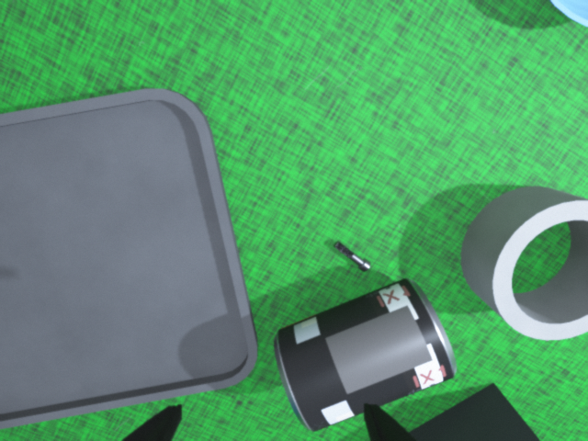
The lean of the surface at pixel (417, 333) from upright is 57°.
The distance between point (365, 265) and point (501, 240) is 0.094 m.
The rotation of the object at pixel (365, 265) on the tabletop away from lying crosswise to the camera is 38°.
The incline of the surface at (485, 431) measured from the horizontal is 90°.
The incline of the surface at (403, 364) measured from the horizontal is 11°.
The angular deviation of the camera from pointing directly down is 16°.
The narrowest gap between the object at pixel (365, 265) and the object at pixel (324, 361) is 0.016 m.
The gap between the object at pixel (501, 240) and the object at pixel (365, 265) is 0.072 m.
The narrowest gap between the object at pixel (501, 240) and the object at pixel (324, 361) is 0.043 m.
